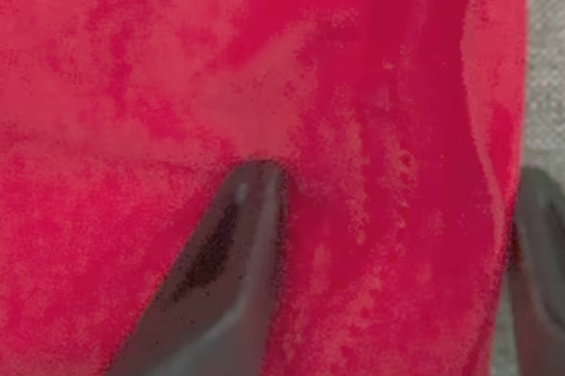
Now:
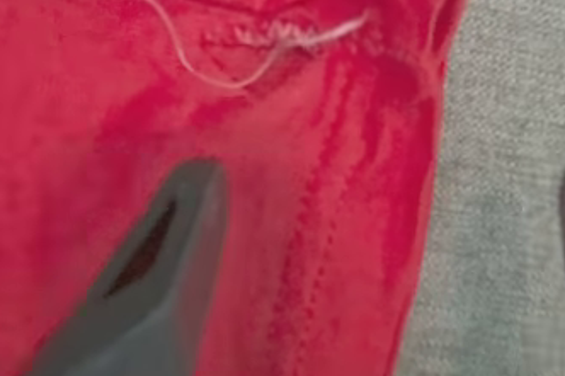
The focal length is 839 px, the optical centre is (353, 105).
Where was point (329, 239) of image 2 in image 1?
moved
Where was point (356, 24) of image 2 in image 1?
moved
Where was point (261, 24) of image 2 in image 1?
moved
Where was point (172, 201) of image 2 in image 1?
on the gripper
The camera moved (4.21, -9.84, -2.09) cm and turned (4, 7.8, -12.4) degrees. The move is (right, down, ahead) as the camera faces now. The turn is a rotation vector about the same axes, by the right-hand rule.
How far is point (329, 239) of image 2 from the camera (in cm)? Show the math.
Same point in image 1: it moved, so can't triangulate
Estimated depth ≈ 11.7 cm
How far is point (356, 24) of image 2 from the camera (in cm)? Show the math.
Same point in image 1: it moved, so can't triangulate
Estimated depth ≈ 11.7 cm
